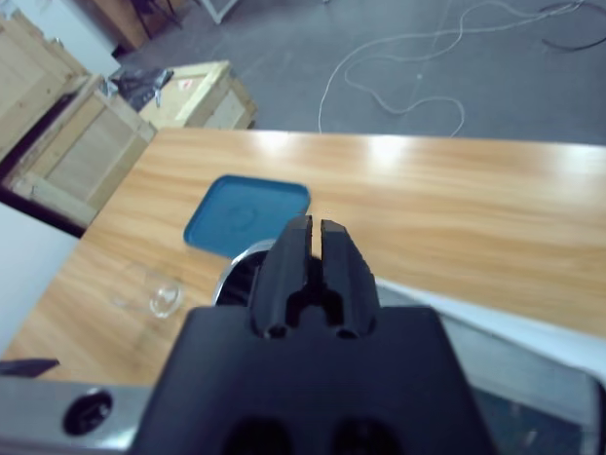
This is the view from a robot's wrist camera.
1. Which is closer to where the photo was taken from, the point at (277,178) or the point at (121,10)?
The point at (277,178)
2. Which is closer to where the photo was taken from, the point at (366,203) or the point at (584,329)?
The point at (584,329)
3. Which is closer to where the photo was taken from, the point at (586,58) or the point at (271,18)?
The point at (586,58)
